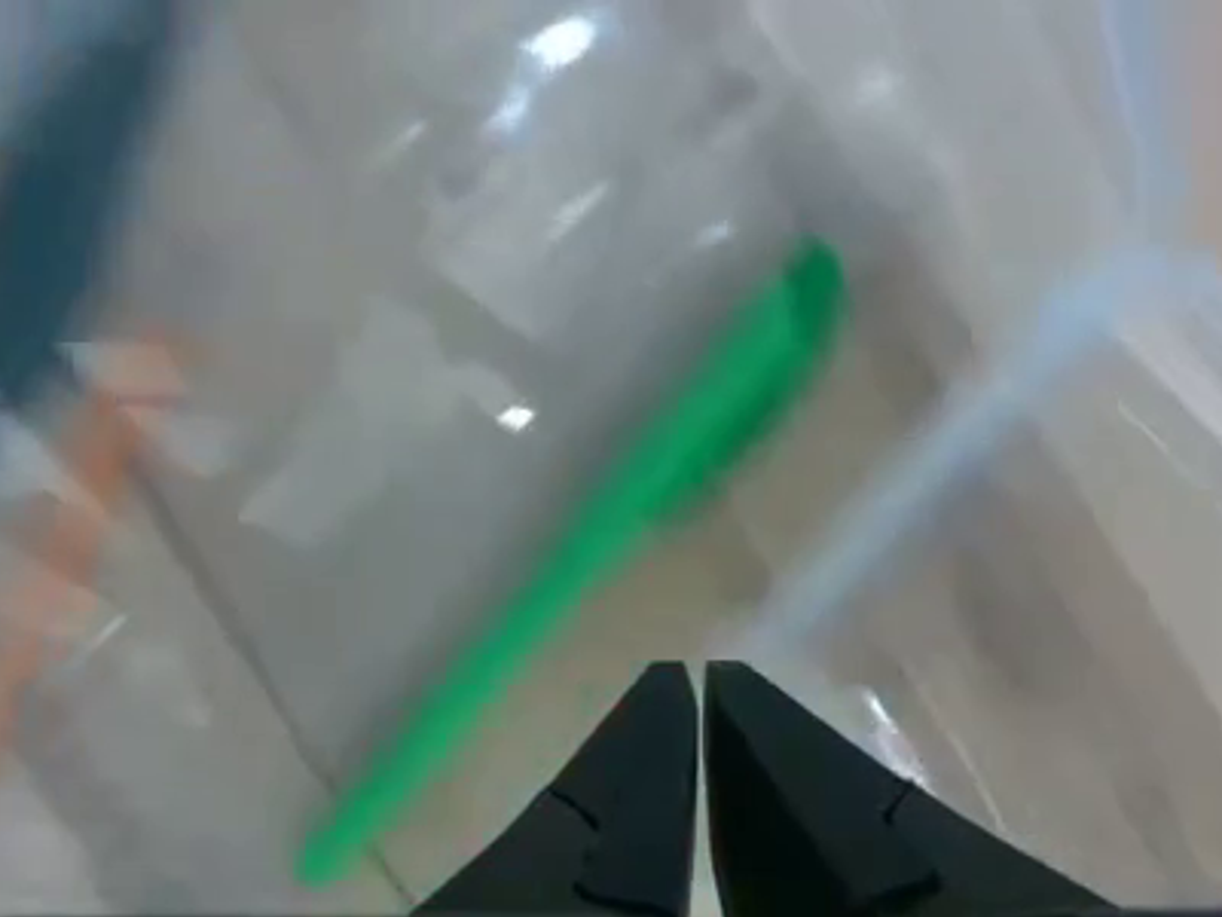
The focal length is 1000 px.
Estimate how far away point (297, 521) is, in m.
0.17
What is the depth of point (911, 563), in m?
0.18
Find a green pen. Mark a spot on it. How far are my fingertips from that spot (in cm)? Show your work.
Where the fingertips would meet: pixel (720, 721), depth: about 10.9 cm
Green pen: pixel (756, 371), depth: about 17.0 cm
Ahead = object depth - fingertip depth = 17.0 - 10.9 = 6.1 cm
Right of the fingertips: about 1.2 cm
Down from the fingertips: about -4.9 cm
Total distance = sqrt(ahead^2 + right^2 + down^2) = sqrt(6.1^2 + 1.2^2 + (-4.9)^2) = 7.9 cm
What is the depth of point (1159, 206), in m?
0.18
